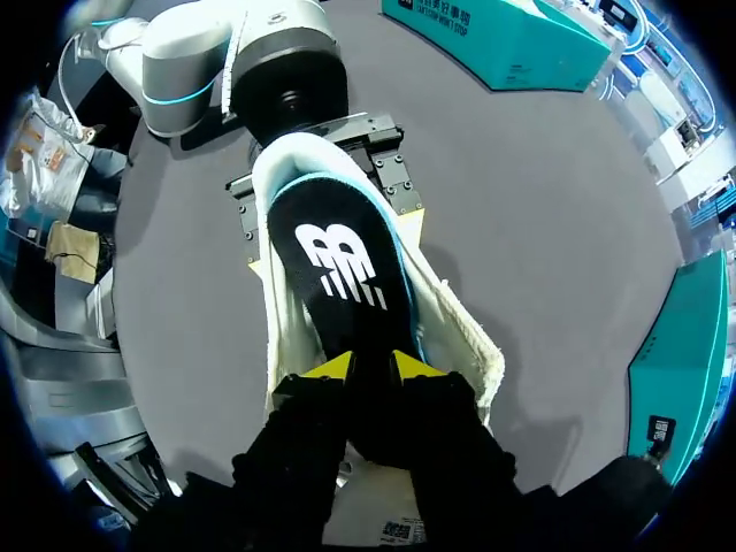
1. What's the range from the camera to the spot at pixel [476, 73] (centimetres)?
24.3
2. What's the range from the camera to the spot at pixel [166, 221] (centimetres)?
22.0
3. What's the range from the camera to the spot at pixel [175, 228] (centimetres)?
21.6
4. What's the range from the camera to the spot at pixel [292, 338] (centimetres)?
11.1
